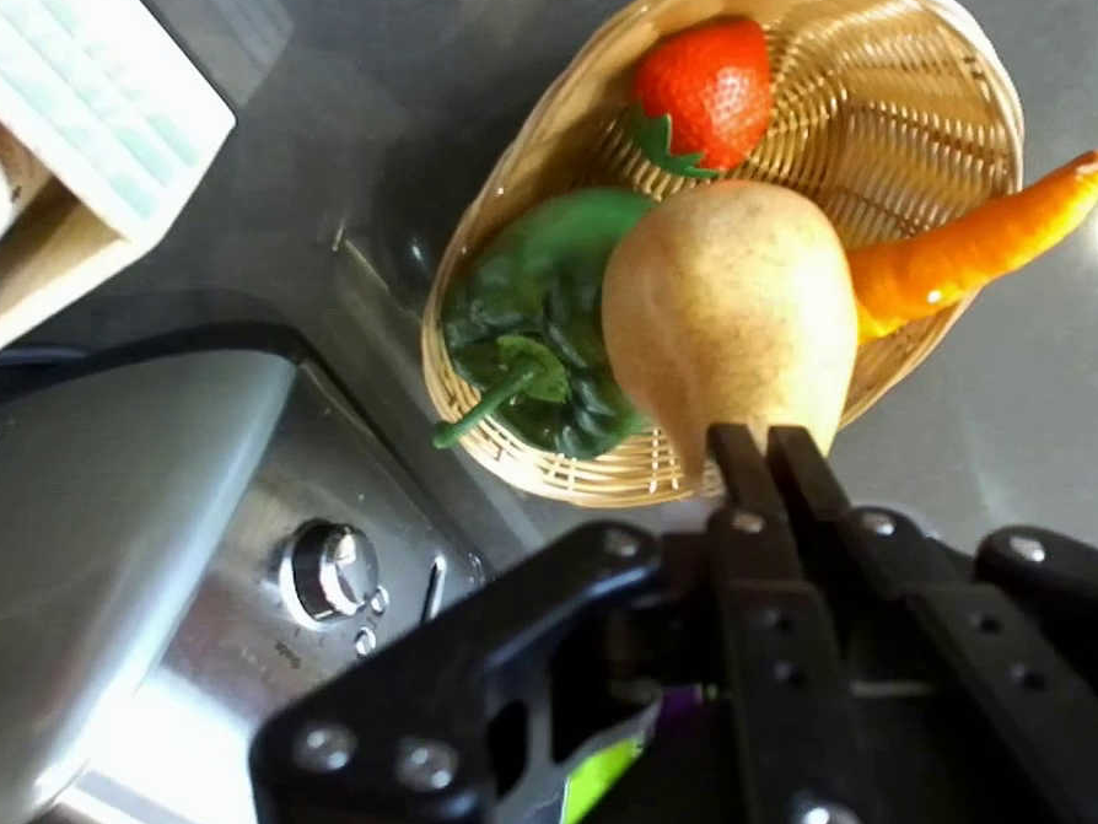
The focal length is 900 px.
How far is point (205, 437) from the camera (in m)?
0.315
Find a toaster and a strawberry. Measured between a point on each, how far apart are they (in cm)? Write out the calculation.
Toaster: at (97, 528), depth ≈ 28.8 cm
Strawberry: at (712, 89), depth ≈ 26.2 cm
Gap in the image plane ≈ 23.4 cm
Depth gap = 28.8 − 26.2 = 2.6 cm
Total distance = √(gap in the image plane² + depth gap²) = √(23.4² + 2.6²) = 23.5 cm
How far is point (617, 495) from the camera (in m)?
0.358
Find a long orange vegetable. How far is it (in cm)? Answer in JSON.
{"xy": [978, 252], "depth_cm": 25.3}
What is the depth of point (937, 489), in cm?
46.1
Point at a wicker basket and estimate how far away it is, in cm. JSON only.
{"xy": [883, 113], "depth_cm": 30.6}
